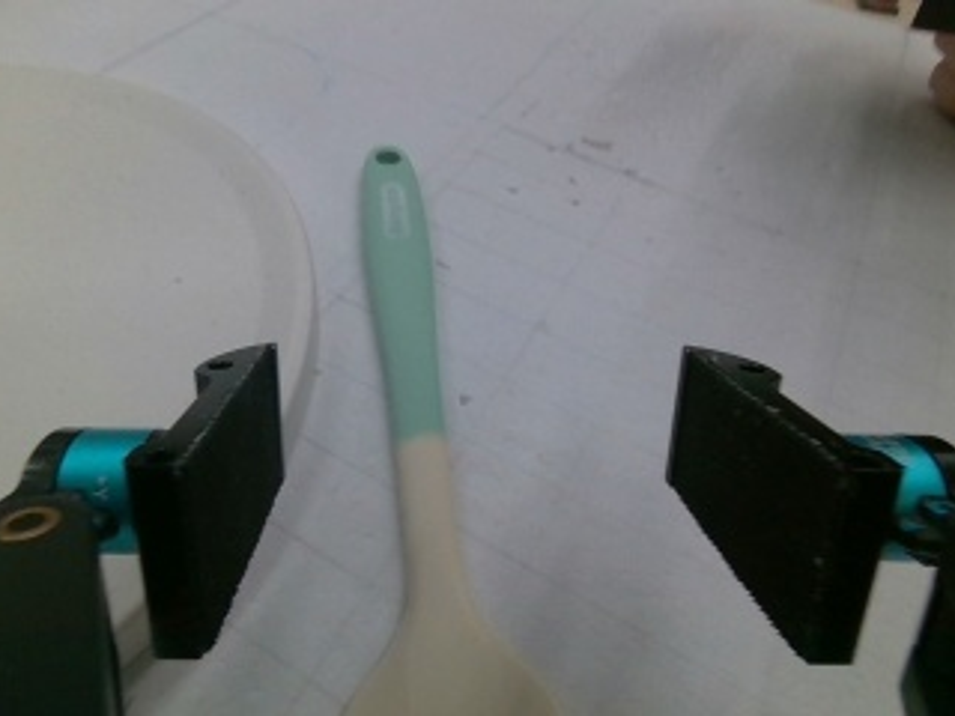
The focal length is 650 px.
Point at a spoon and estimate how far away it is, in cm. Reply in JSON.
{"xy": [449, 672], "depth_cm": 11.3}
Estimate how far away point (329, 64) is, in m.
0.24
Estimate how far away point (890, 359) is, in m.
0.17
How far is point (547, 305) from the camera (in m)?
0.17
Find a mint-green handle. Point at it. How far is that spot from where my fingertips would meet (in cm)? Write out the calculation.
Where the fingertips would meet: at (470, 401), depth: about 11.4 cm
Mint-green handle: at (395, 225), depth: about 17.8 cm
Forward = object depth - fingertip depth = 17.8 - 11.4 = 6.4 cm
Right of the fingertips: about -1.5 cm
Down from the fingertips: about -4.4 cm
Straight-line distance = sqrt(forward^2 + right^2 + down^2) = sqrt(6.4^2 + (-1.5)^2 + (-4.4)^2) = 7.9 cm
